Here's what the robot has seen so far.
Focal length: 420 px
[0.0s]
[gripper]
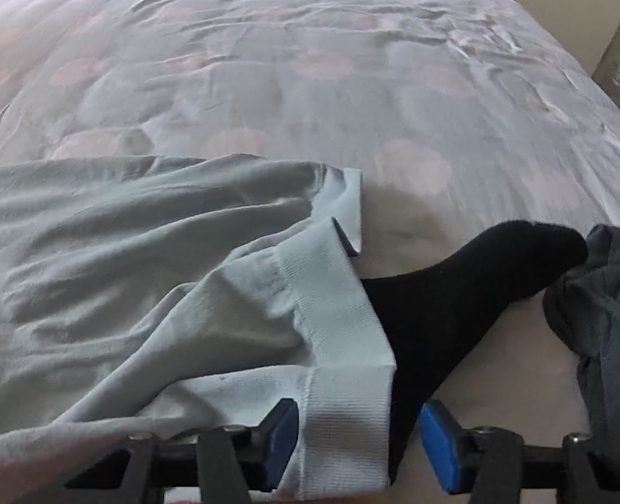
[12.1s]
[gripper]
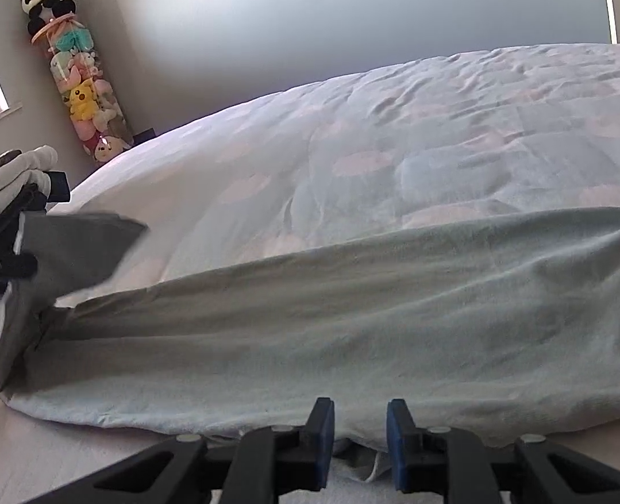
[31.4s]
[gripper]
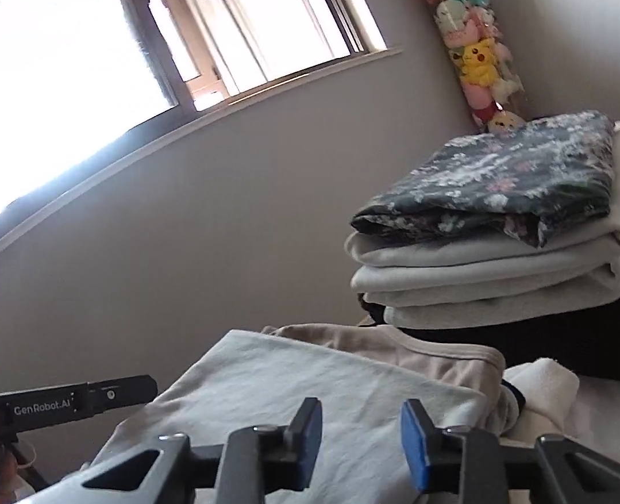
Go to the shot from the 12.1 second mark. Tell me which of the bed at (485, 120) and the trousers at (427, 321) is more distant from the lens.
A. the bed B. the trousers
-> A. the bed
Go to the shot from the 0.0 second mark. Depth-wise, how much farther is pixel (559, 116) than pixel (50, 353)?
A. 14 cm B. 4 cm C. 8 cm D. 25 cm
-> D. 25 cm
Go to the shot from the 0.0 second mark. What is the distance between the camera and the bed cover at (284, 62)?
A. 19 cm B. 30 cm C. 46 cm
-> C. 46 cm
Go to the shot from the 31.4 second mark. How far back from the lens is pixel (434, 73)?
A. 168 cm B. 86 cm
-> A. 168 cm
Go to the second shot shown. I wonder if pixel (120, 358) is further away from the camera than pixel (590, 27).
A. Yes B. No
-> B. No
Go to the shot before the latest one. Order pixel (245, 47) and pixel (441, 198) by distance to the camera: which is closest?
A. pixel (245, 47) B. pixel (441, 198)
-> B. pixel (441, 198)
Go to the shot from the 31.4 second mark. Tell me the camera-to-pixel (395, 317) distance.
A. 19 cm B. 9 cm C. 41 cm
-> C. 41 cm
